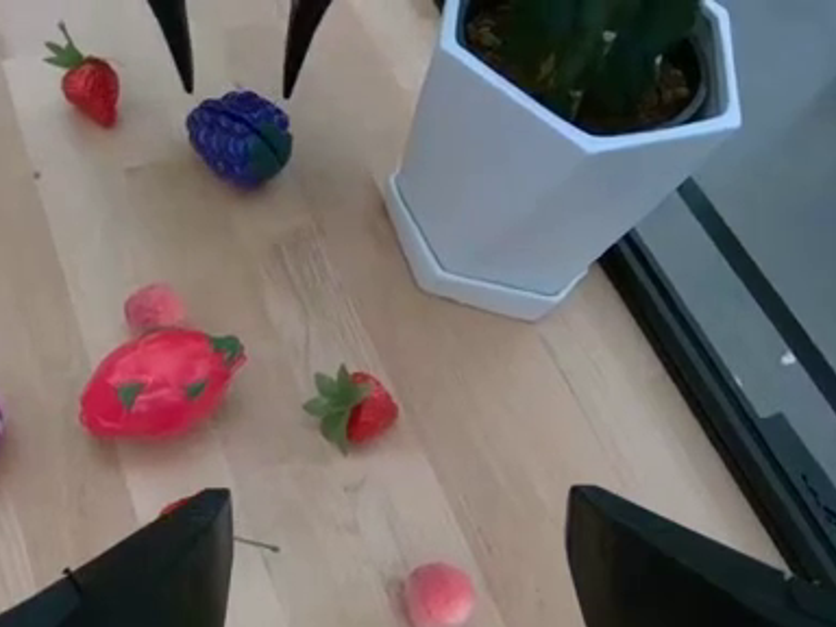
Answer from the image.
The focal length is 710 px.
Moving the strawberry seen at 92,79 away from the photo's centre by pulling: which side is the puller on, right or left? Left
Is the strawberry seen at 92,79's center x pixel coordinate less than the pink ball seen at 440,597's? Yes
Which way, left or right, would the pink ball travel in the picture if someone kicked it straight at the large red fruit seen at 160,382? Left
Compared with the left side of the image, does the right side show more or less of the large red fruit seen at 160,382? Less
